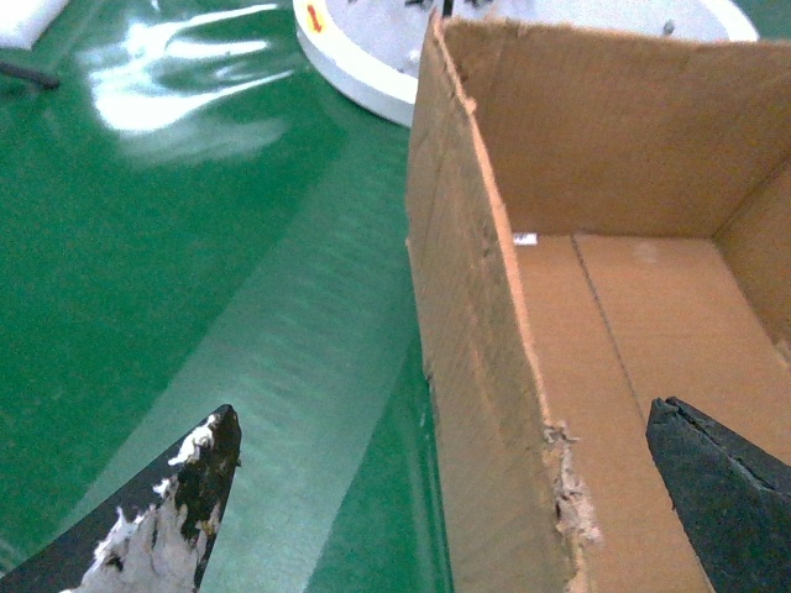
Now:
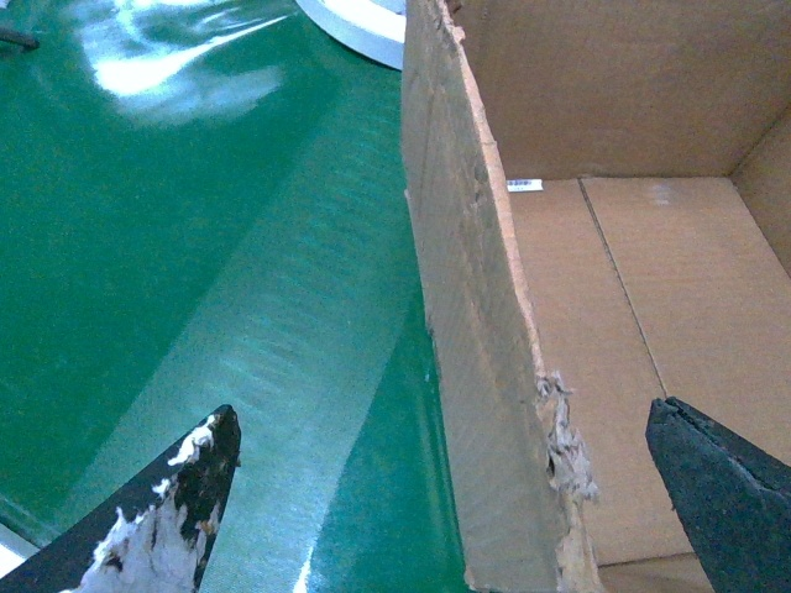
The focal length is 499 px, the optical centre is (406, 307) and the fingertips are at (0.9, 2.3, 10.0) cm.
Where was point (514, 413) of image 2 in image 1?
[519, 459]
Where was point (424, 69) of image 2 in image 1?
[434, 132]
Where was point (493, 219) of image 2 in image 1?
[502, 275]
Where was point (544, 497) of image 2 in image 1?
[549, 541]
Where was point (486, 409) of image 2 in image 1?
[488, 455]
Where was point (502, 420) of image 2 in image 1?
[505, 466]
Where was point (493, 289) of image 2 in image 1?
[500, 341]
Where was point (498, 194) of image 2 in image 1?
[507, 253]
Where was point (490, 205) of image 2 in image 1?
[498, 263]
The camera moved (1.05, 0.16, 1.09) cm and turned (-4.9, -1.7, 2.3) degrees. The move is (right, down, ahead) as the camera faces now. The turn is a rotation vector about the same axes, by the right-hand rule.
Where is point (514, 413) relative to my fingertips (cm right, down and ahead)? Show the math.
Match in image 1: (519, 459)
Lens distortion: small
Without the rotation = (519, 459) rotated by (4.9, 1.7, -2.3) degrees = (537, 410)
Shift in x = 537 - 514 = 23 px
Pixels from centre = 537 - 406 = 131 px
Depth = (focal length · move right - pixels from centre · move ahead) / shift = (499 · 1.05 - 131 · 1.09) / 23 = (523.95 - 142.79) / 23 = 381.16 / 23 = 16.6 cm
Right of the camera = (x - centre x) · depth / focal length = (514 - 406) · 16.6 / 499 = 3.6 cm
Down from the camera = (y - centre y) · depth / focal length = (413 - 307) · 16.6 / 499 = 3.5 cm
From the fingertips = (right, down, depth) - fingertips = (3.6, 3.5, 16.6) - (0.9, 2.3, 10.0) = (2.7, 1.2, 6.6) cm
Between the fingers? no
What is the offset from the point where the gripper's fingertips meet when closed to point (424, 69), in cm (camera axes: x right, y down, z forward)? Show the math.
Match in image 1: (434, 132)
Lens distortion: small
Without the rotation = (434, 132) rotated by (4.9, 1.7, -2.3) degrees = (442, 81)
Shift in x = 442 - 424 = 18 px
Pixels from centre = 442 - 406 = 36 px
Depth = (focal length · move right - pixels from centre · move ahead) / shift = (499 · 1.05 - 36 · 1.09) / 18 = (523.95 - 39.24) / 18 = 484.71 / 18 = 26.9 cm
Right of the camera ≈ 1.0 cm
Down from the camera ≈ -13.0 cm
From the fingertips = (right, down, depth) - fingertips = (1.0, -13.0, 26.9) - (0.9, 2.3, 10.0) = (0.1, -15.3, 16.9) cm
Between the fingers? no
